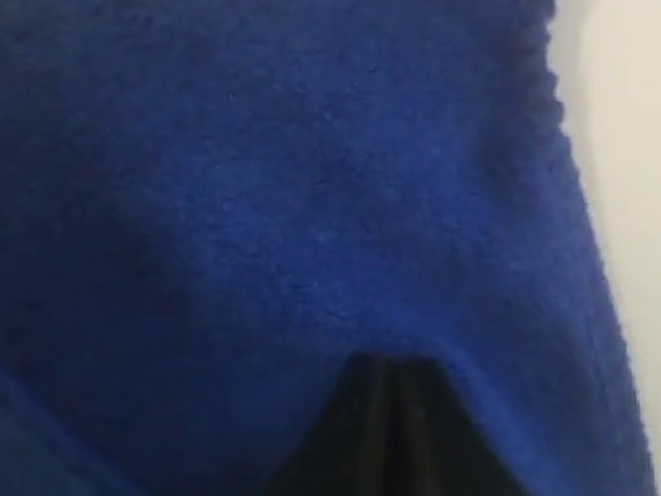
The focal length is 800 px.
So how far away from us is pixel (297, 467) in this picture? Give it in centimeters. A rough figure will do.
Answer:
9 centimeters
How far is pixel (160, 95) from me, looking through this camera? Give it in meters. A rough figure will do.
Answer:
0.13 meters
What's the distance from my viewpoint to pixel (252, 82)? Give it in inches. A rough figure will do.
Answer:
5 inches
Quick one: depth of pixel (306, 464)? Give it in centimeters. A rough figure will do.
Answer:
9 centimeters
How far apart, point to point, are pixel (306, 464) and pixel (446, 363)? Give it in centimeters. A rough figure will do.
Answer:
4 centimeters
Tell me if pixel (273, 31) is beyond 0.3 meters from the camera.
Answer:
no
